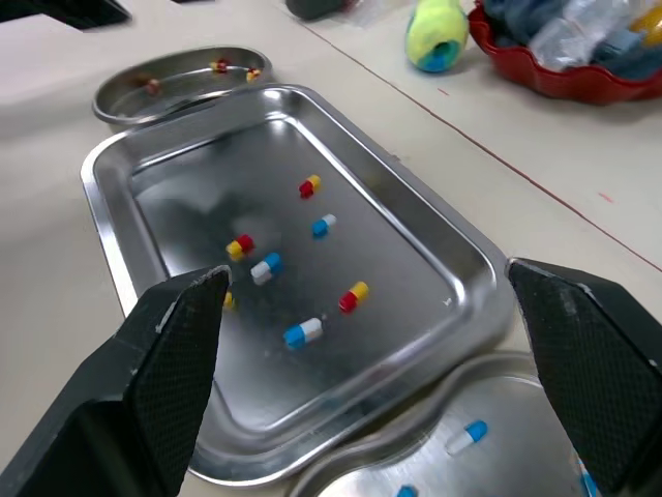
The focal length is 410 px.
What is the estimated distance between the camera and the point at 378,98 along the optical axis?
15.57 inches

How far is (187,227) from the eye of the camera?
30.1 cm

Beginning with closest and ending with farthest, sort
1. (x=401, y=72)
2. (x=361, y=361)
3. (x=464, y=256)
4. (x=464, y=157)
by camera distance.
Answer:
(x=361, y=361)
(x=464, y=256)
(x=464, y=157)
(x=401, y=72)

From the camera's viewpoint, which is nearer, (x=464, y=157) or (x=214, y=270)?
(x=214, y=270)

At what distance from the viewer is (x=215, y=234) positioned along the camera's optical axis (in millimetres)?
295

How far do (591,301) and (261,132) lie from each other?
0.347 m

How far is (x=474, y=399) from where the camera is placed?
203mm

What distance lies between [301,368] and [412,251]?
0.360ft

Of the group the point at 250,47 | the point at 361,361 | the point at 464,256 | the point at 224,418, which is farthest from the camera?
the point at 250,47

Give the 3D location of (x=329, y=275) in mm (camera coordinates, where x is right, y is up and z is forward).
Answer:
(-2, -17, 267)

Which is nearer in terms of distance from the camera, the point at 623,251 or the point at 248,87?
the point at 623,251

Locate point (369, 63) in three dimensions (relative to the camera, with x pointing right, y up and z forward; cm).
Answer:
(4.1, 20.7, 44.5)

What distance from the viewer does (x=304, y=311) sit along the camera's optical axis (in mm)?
250

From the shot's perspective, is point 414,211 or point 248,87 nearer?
point 414,211

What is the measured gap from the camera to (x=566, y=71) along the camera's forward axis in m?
0.337

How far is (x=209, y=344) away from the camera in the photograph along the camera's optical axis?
8.5 cm

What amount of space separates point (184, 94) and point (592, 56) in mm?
385

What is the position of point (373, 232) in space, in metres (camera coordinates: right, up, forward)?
(0.030, 0.013, 0.290)

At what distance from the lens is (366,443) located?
0.184m

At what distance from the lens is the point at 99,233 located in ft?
0.880

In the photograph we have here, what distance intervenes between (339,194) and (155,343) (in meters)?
0.262

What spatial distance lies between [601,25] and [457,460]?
0.340m

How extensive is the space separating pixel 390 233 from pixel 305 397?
0.129 meters
